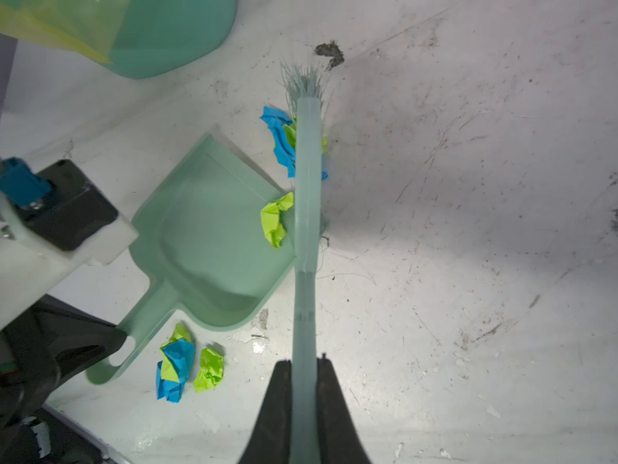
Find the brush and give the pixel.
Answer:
[308,161]

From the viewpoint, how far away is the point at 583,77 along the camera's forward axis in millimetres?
193

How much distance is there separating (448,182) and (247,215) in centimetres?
18.0

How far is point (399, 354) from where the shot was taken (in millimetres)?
216

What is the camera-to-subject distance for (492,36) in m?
0.210

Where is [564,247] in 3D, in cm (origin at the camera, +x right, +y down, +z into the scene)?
(18.1, 1.0, 19.1)

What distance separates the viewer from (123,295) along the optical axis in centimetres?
30.1

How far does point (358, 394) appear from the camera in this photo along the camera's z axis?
0.223 metres

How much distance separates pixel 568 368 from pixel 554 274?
2.34 inches

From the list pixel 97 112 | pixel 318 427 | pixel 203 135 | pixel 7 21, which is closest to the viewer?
pixel 318 427

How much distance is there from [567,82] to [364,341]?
24.0 centimetres

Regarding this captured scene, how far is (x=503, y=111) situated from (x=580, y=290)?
132 mm

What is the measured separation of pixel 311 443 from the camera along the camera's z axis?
70 mm

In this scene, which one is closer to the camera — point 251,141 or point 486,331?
point 486,331

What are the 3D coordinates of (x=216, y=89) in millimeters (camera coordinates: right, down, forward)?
(-102, -147, 280)

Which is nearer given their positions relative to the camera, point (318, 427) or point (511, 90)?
point (318, 427)

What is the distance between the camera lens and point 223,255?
0.847ft

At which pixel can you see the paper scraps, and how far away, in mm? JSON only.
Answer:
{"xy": [281, 140], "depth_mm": 245}

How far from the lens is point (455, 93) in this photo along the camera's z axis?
0.215 metres
